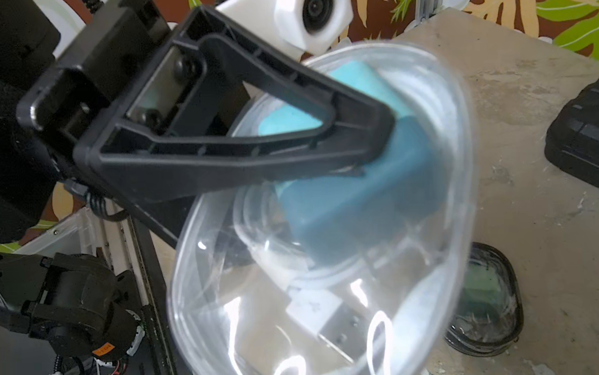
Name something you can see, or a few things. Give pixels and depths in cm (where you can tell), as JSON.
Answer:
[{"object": "teal plug", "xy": [371, 197], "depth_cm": 8.4}, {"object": "clear case", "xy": [303, 346]}, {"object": "black-rimmed case", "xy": [483, 309], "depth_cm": 33.8}, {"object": "white cable", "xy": [316, 311]}]

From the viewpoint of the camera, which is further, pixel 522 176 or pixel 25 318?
pixel 522 176

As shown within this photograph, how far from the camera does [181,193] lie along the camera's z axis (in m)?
0.098

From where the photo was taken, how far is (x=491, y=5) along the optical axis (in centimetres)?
69.1

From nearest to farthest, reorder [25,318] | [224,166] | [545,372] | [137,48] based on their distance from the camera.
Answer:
[224,166]
[137,48]
[25,318]
[545,372]

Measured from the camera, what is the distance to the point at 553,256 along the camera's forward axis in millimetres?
391

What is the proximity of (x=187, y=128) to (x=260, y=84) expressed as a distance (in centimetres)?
2.7

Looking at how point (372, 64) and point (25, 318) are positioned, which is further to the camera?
point (25, 318)

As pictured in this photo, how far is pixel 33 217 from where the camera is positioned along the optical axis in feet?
0.563

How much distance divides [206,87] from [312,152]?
0.049 m

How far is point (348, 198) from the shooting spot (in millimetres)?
84

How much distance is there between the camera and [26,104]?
9.4 centimetres

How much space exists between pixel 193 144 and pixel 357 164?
44 millimetres

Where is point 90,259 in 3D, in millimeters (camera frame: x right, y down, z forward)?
(-238, 76, 350)

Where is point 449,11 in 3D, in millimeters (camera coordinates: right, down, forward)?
(287, -315, 741)

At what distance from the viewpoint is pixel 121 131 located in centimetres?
9.6

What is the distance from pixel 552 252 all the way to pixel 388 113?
1.331ft

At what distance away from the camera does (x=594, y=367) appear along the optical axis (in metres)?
0.319
